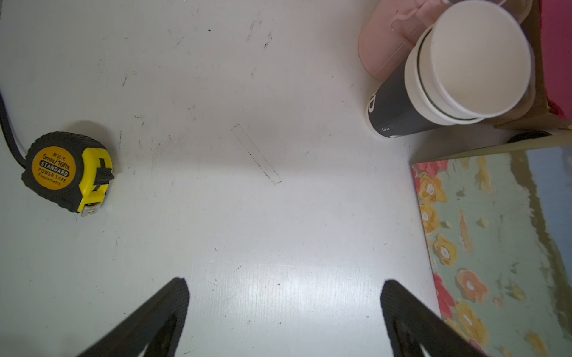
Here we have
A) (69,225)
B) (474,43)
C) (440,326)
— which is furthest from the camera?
(69,225)

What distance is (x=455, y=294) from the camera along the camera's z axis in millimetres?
241

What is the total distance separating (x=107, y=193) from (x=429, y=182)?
0.39 meters

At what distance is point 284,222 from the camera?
0.26 metres

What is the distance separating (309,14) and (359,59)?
91 mm

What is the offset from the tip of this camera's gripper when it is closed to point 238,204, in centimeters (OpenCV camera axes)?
(-5.9, -2.0, 15.9)

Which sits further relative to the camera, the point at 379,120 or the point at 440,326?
the point at 379,120

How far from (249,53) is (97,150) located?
0.680 feet

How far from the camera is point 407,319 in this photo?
7.4 cm

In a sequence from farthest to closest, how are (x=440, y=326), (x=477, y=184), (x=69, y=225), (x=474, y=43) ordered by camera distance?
(x=69, y=225), (x=477, y=184), (x=474, y=43), (x=440, y=326)

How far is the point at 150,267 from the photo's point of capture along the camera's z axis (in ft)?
0.78

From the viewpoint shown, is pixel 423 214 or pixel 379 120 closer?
pixel 379 120

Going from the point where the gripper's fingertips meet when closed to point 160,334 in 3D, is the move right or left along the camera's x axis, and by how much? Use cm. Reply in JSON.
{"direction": "left", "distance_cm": 4.9}

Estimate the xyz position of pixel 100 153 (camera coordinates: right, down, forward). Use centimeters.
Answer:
(-20.4, -2.6, 21.9)

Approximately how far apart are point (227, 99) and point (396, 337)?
26.6cm

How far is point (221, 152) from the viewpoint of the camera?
10.01 inches

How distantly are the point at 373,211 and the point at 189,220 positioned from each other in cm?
23.9

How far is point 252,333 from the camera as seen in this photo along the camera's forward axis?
0.809 feet

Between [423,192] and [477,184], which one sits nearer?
[477,184]

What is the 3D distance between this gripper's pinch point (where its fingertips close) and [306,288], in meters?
0.18

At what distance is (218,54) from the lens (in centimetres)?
26.0

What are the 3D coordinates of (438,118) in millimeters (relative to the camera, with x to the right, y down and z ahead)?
(134, -50, 174)

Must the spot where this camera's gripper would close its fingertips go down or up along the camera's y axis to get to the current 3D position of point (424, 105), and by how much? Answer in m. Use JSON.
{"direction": "up", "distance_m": 0.110}

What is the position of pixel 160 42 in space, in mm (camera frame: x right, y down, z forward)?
(-160, -163, 253)

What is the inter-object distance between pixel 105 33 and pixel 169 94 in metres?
0.10

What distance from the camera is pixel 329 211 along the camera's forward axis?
0.27 m

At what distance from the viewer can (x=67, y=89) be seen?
0.785 feet
